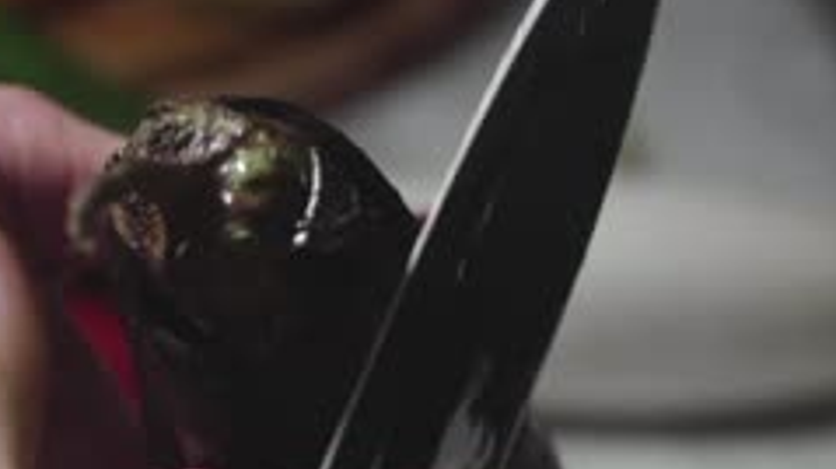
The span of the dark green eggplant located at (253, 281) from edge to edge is 2.4 inches.
